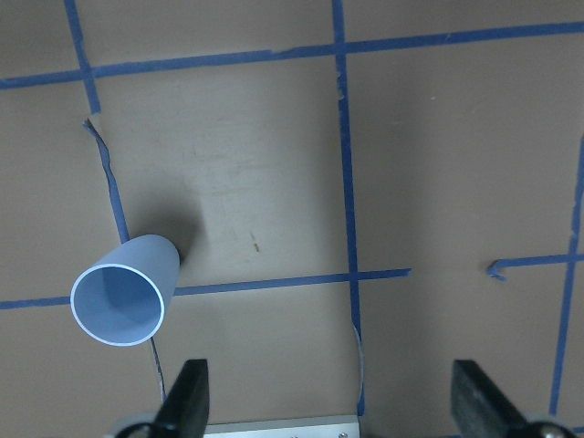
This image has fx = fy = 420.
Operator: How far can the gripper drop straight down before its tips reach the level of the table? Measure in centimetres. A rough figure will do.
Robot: Around 29 cm
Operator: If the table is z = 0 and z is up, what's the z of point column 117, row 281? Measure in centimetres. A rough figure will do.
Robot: Around 4 cm
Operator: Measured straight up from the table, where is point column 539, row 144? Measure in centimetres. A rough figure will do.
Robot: Around 0 cm
